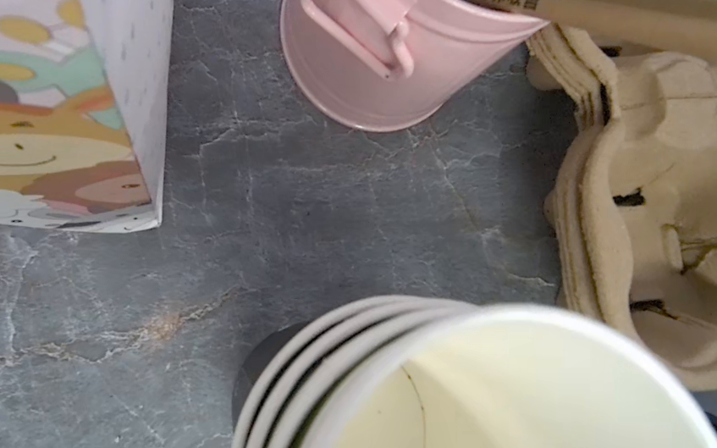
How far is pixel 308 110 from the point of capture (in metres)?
0.267

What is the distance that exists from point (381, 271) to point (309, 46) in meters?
0.100

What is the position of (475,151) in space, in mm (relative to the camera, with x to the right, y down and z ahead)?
(55, -33, 290)

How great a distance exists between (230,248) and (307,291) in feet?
0.129

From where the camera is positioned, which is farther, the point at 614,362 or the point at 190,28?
the point at 190,28

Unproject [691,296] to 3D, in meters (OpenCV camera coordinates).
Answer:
(0.148, 0.031, 0.286)

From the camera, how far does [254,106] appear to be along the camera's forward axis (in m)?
0.260

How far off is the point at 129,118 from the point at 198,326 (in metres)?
0.145

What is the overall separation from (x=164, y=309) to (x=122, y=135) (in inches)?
5.48

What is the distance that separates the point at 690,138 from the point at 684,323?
2.80 inches

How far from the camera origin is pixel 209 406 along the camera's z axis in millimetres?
240

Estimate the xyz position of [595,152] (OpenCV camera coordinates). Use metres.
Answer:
(0.089, -0.026, 0.235)

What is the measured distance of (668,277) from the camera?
0.939ft

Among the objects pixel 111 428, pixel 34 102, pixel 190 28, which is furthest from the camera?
pixel 190 28

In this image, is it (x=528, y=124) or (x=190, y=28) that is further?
(x=528, y=124)

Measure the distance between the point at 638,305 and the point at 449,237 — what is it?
0.088 meters

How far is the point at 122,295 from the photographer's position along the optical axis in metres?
0.234

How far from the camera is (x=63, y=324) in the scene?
226 millimetres

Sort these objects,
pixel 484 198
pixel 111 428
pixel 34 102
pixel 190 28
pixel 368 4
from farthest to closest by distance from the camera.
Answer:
pixel 484 198
pixel 190 28
pixel 111 428
pixel 368 4
pixel 34 102

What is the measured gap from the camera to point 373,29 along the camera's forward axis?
19.1 centimetres

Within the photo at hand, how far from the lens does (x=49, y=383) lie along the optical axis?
22.2cm

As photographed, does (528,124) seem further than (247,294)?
Yes

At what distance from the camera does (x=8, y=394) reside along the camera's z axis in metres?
0.217
